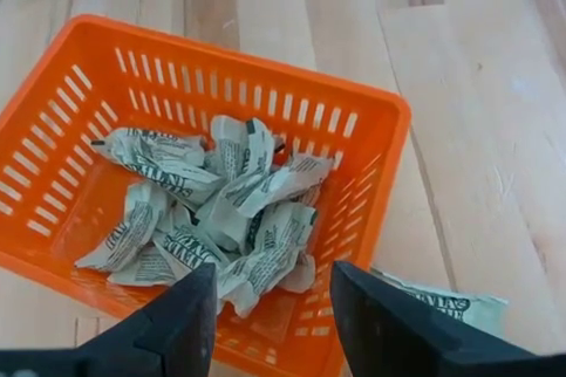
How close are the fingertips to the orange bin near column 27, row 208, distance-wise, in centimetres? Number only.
12.5

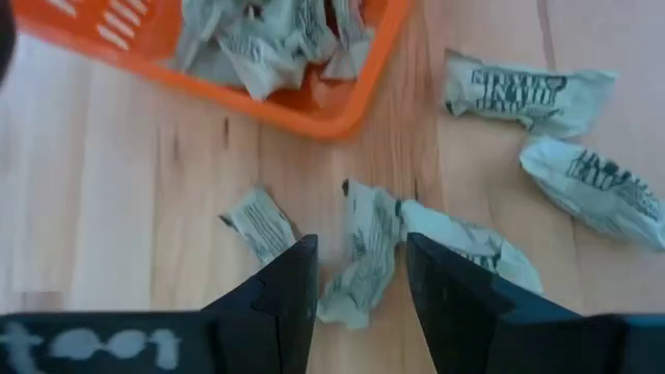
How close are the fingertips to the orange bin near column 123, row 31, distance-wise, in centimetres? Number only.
15.9

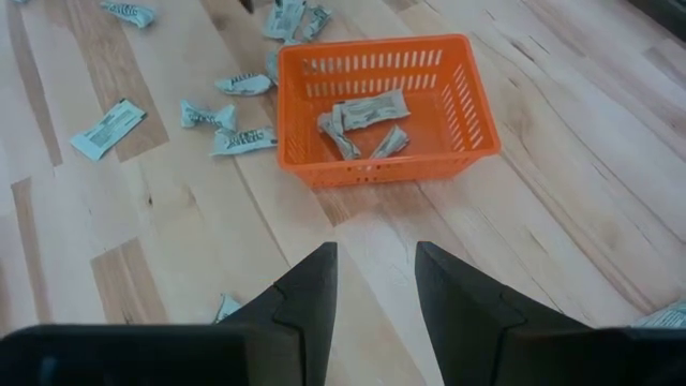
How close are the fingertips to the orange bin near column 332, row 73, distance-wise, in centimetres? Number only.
22.9

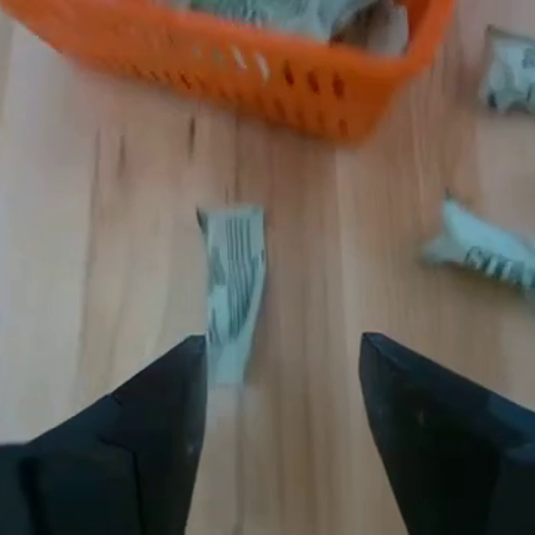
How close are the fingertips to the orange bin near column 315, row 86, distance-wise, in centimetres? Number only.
6.8

